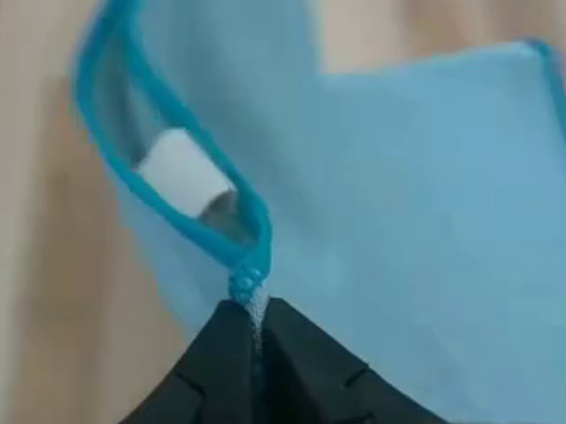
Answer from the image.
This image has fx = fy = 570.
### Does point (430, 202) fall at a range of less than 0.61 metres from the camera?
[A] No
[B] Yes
[B]

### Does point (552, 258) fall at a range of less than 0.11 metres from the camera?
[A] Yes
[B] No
[B]

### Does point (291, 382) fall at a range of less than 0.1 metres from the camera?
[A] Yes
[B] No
[A]

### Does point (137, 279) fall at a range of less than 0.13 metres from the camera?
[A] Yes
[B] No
[B]

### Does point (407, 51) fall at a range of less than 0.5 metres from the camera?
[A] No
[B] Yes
[B]

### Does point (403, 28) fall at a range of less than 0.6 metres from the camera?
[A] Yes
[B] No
[A]

